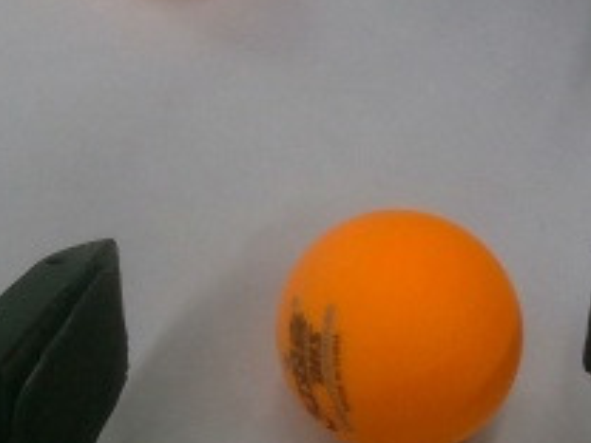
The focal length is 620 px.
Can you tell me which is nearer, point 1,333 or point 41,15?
point 1,333

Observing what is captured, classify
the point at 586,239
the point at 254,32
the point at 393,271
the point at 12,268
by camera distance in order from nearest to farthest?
the point at 393,271 < the point at 12,268 < the point at 586,239 < the point at 254,32

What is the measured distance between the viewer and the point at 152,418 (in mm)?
109

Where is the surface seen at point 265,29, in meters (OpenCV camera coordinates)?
(-0.009, -0.055, 0.177)

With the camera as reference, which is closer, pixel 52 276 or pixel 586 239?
pixel 52 276

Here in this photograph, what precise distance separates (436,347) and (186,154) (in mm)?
83

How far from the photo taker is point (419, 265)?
0.290 ft

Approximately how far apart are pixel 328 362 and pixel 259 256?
48mm

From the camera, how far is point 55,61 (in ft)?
0.52

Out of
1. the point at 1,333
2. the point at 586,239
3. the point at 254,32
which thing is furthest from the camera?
the point at 254,32

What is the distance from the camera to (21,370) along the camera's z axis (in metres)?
0.06

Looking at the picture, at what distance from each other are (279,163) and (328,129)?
0.70 inches

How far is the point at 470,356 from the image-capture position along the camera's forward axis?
8.6 cm

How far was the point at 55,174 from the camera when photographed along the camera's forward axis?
0.14 m

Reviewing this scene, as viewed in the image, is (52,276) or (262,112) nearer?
(52,276)

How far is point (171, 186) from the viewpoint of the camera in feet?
0.46

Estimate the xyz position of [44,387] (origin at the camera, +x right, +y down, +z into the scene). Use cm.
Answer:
(-2.8, 1.8, 6.7)

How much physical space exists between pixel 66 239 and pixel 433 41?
121 millimetres

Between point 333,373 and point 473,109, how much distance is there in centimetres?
10.7

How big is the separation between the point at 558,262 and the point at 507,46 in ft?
0.26

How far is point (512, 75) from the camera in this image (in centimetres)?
18.1

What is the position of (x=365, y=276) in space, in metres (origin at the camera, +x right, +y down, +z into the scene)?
(0.010, 0.008, 0.089)

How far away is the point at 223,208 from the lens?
0.454ft
